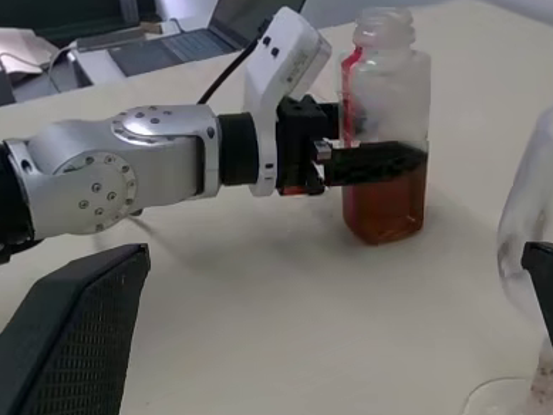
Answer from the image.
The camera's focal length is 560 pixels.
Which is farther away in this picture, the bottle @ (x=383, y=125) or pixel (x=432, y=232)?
pixel (x=432, y=232)
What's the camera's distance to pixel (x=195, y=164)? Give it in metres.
0.339 metres
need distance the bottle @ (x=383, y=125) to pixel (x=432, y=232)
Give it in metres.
0.101 metres
